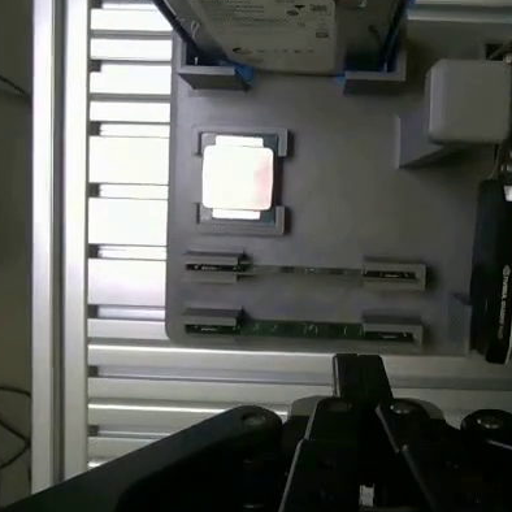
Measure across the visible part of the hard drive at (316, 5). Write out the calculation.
Actual span ≈ 9.8 cm
Endpoints: (170, 5), (402, 5)
Apparent span = 402 - 170 = 232 px
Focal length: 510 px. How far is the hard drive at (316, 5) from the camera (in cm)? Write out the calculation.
Depth = focal length × actual span / apparent span = 510 × 9.8 / 232 = 21.5 cm
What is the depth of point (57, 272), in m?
0.338
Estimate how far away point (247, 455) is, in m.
0.097
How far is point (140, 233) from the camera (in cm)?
33.2
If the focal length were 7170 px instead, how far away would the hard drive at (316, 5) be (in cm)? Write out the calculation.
Depth = focal length × actual span / apparent span = 7170 × 9.8 / 232 = 302.9 cm
